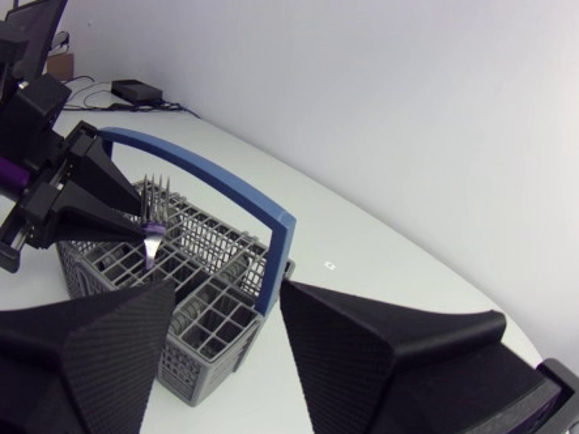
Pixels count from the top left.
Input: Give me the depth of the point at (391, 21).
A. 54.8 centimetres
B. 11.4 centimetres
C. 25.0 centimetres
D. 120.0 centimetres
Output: A. 54.8 centimetres
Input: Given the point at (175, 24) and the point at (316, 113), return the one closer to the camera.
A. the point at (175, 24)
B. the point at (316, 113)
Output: B. the point at (316, 113)
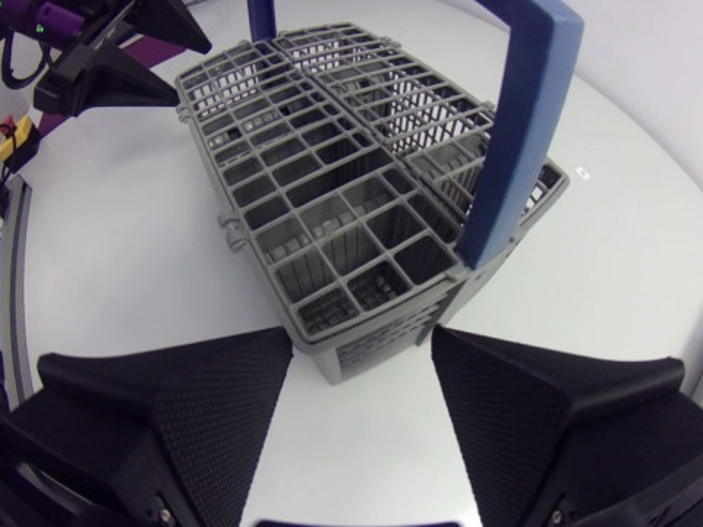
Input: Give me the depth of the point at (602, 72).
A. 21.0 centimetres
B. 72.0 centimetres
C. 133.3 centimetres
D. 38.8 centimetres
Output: D. 38.8 centimetres
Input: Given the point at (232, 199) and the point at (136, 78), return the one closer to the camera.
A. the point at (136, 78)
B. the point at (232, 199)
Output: B. the point at (232, 199)
